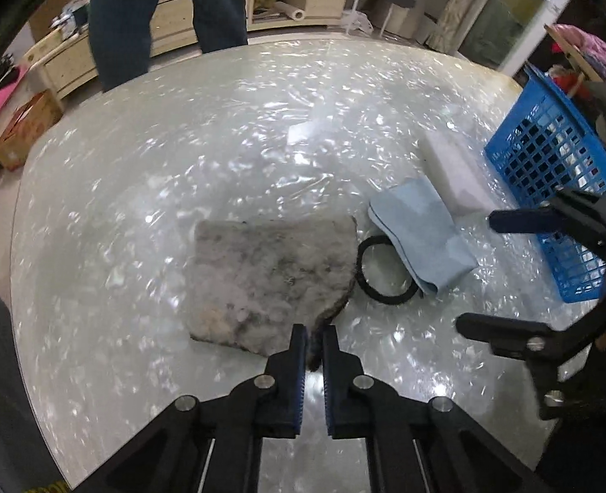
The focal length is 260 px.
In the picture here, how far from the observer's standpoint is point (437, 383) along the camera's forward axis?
0.442ft

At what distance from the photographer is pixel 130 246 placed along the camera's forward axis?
0.465 ft

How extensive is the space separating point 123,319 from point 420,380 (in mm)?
191

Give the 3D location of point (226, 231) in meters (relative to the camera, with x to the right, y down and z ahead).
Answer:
(-0.043, -0.009, 0.142)

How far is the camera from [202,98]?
0.657ft

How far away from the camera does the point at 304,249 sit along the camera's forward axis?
5.51 inches

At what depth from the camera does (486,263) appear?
174mm

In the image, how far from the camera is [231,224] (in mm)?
148

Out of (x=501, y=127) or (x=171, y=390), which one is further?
(x=501, y=127)

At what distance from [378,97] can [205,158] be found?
0.189 meters

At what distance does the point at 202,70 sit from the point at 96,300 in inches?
9.80

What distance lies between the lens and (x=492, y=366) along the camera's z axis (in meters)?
0.142

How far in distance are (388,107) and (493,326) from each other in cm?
22.9

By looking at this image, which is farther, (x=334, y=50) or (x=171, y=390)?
(x=334, y=50)

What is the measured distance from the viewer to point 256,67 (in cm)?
22.9

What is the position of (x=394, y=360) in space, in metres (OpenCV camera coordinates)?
(0.056, 0.069, 0.138)

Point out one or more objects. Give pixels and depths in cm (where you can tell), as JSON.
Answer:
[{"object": "shiny round table", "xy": [141, 193], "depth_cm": 15.7}, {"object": "black hair band", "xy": [386, 299]}, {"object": "white foam block", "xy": [454, 177], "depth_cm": 17.7}, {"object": "folded light-blue cloth", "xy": [421, 235], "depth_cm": 15.6}, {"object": "basket", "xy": [559, 172]}, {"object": "grey fuzzy cloth", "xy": [266, 277], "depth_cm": 13.2}]

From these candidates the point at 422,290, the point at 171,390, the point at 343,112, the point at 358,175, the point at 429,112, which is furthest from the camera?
the point at 429,112
